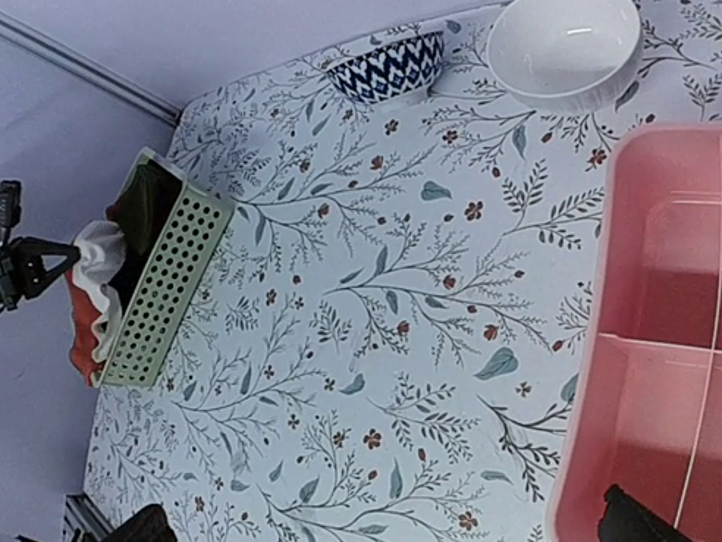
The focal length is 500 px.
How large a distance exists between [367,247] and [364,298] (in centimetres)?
4.8

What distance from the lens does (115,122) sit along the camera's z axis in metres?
0.80

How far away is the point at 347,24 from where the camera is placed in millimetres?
543

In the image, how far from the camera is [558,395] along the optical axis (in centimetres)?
30.6

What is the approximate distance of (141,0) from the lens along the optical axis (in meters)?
0.55

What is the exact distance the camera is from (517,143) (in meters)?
0.38

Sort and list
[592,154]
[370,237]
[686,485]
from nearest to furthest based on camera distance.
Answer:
[686,485]
[592,154]
[370,237]

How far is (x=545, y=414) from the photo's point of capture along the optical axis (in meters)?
0.31

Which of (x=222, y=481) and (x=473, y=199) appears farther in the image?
(x=222, y=481)

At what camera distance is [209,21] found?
58.4 centimetres

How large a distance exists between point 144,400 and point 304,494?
0.33 meters

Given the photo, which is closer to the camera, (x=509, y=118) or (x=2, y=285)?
(x=509, y=118)

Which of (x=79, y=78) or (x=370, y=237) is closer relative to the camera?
(x=370, y=237)

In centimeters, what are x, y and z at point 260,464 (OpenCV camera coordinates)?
(-9.9, 18.9, 45.9)

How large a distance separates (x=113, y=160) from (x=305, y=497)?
684 mm

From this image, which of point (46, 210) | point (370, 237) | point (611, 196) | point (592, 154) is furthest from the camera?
point (46, 210)

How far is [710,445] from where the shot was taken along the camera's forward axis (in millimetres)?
230

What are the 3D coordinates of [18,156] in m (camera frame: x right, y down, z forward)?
(-0.562, -0.188, 0.675)

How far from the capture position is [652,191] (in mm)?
277

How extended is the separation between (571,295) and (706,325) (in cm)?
9.6

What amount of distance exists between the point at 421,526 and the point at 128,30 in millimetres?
728

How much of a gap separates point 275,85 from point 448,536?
22.87 inches

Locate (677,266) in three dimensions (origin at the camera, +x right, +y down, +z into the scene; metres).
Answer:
(0.200, -0.003, 0.274)
